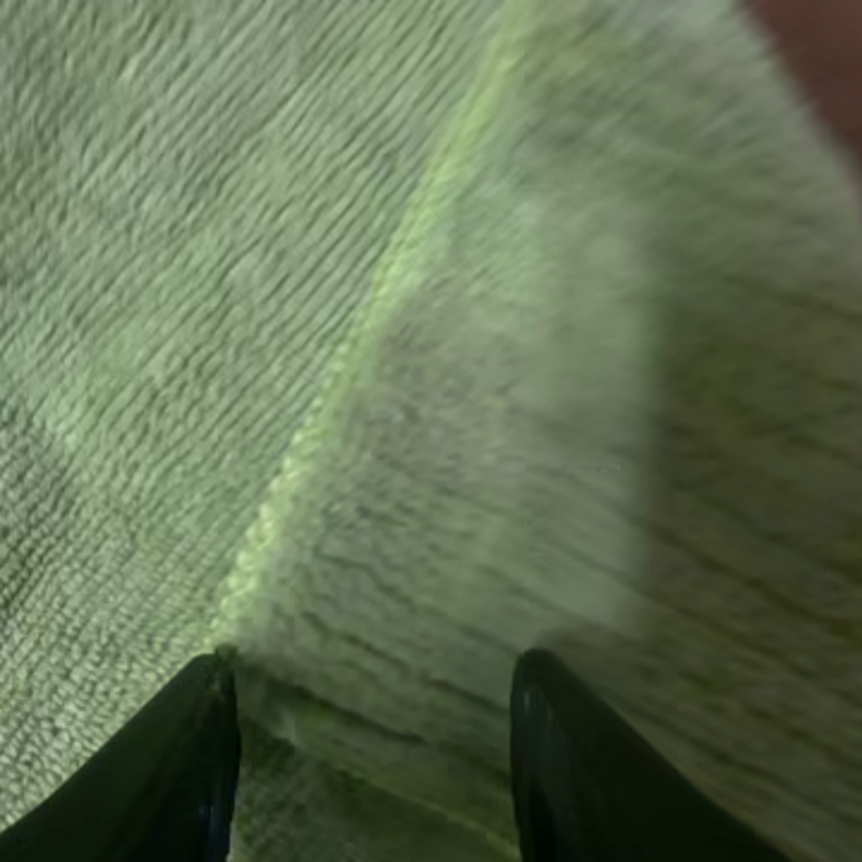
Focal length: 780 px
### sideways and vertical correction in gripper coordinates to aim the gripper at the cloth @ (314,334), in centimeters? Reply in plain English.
It's 0.7 centimetres left and 3.8 centimetres up in the gripper's frame.

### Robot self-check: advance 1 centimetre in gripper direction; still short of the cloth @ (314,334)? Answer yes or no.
Yes

